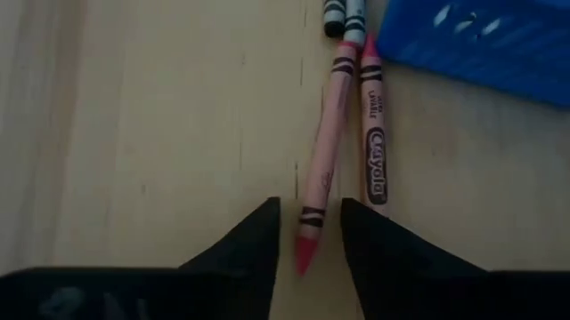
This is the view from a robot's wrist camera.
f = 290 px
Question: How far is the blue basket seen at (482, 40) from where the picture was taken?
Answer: approximately 8.7 cm

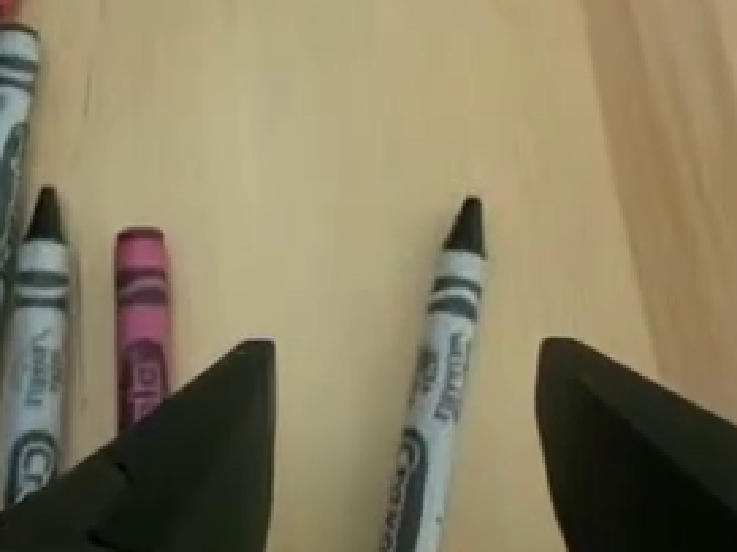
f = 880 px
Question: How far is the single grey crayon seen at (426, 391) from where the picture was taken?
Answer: approximately 14.4 cm

